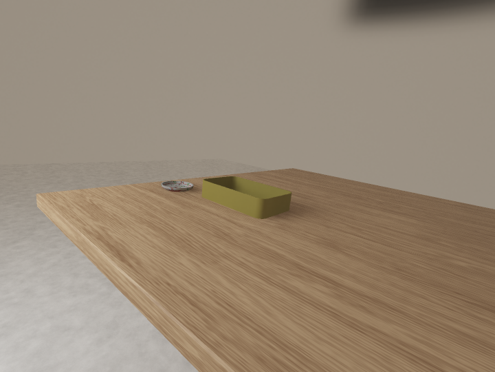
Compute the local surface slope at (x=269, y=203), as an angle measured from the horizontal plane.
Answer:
90 deg
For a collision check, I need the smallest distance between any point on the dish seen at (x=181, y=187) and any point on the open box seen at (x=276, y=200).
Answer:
4.1 centimeters
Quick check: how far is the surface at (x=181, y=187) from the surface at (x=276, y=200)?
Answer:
27.9 centimeters
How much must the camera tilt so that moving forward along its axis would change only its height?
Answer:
77 deg
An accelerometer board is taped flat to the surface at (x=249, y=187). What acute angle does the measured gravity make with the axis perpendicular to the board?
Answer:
90 deg
